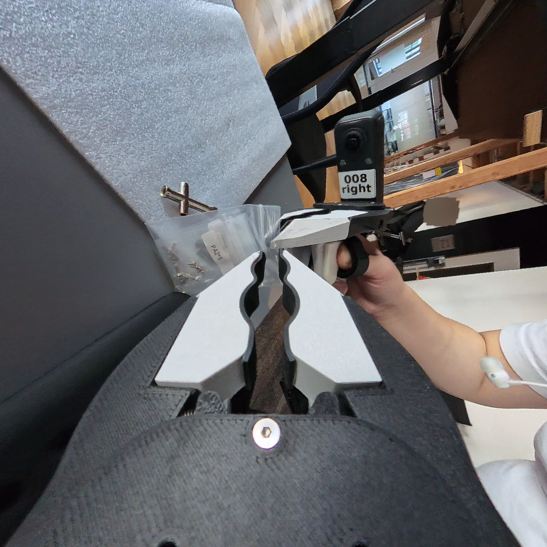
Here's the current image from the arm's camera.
Please tell me the depth of the metal cross-shaped socket wrench near (185, 199) as seen from the camera.
1) 6.9 inches
2) 3.8 inches
1
What is the distance between the camera and the white foam sheet near (133, 103)?
1) 9.3 inches
2) 4.3 inches
3) 6.3 inches
4) 13.8 inches
3
What's the z-distance of the grey table near (59, 207) from the camera?
1) 3.1 inches
2) 4.7 inches
2
